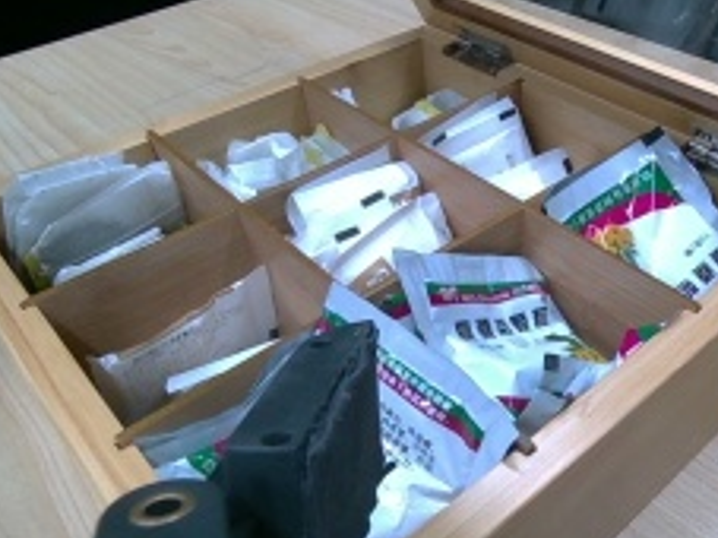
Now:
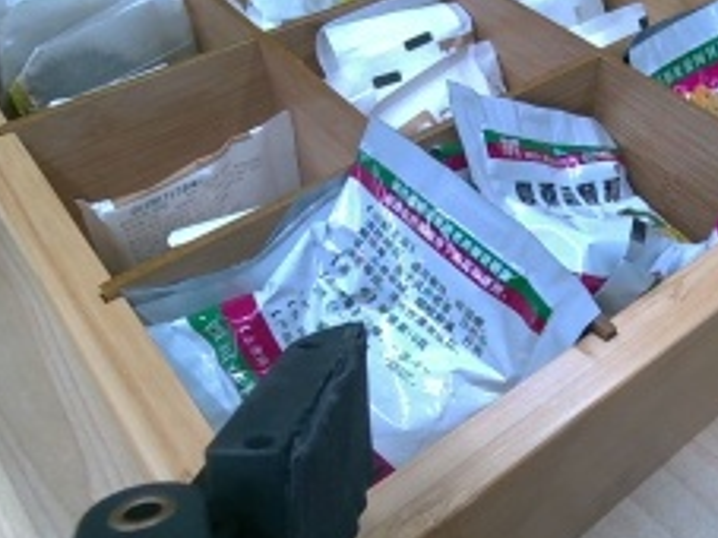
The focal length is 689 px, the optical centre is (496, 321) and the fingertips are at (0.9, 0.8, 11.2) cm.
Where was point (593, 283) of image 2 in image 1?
[518, 405]
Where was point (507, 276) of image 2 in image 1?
[448, 406]
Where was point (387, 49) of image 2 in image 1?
[346, 208]
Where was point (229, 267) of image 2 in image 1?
[221, 413]
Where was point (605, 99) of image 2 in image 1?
[530, 242]
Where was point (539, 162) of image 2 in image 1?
[474, 303]
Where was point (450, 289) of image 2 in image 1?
[404, 418]
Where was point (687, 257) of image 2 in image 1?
[597, 377]
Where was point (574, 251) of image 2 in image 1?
[504, 377]
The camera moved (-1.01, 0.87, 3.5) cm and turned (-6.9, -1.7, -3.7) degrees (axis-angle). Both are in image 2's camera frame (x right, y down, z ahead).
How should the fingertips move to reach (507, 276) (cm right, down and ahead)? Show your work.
Same point in image 1: (448, 406)
Lens distortion: small
Without the rotation = (448, 406) rotated by (6.9, 1.7, 3.7) degrees = (466, 320)
Disparity in y = 320 − 276 = 44 px
Pixels from centre = 320 − 321 = -1 px
Depth = (focal length × move down − pixels from centre × move ahead) / disparity = (689 × 0.87 − (-1) × 3.5) / 44 = (599.43 − (-3.5)) / 44 = 602.93 / 44 = 13.7 cm
Right of the camera = (x − centre x) × depth / focal length = (507 − 496) × 13.7 / 689 = 0.2 cm
Down from the camera = (y − centre y) × depth / focal length = (276 − 321) × 13.7 / 689 = -0.9 cm
From the fingertips = (right, down, depth) − fingertips = (0.2, -0.9, 13.7) − (0.9, 0.8, 11.2) = (-0.7, -1.7, 2.5) cm
Between the fingers? no
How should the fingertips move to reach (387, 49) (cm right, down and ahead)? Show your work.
Same point in image 1: (346, 208)
Lens distortion: small
Without the rotation = (346, 208) rotated by (6.9, 1.7, 3.7) degrees = (374, 113)
Disparity in y = 113 − 49 = 64 px
Pixels from centre = 113 − 321 = -208 px
Depth = (focal length × move down − pixels from centre × move ahead) / disparity = (689 × 0.87 − (-208) × 3.5) / 64 = (599.43 − (-728)) / 64 = 1327.43 / 64 = 20.7 cm
Right of the camera = (x − centre x) × depth / focal length = (387 − 496) × 20.7 / 689 = -3.3 cm
Down from the camera = (y − centre y) × depth / focal length = (49 − 321) × 20.7 / 689 = -8.2 cm
From the fingertips = (right, down, depth) − fingertips = (-3.3, -8.2, 20.7) − (0.9, 0.8, 11.2) = (-4.2, -9.0, 9.5) cm
Between the fingers? no
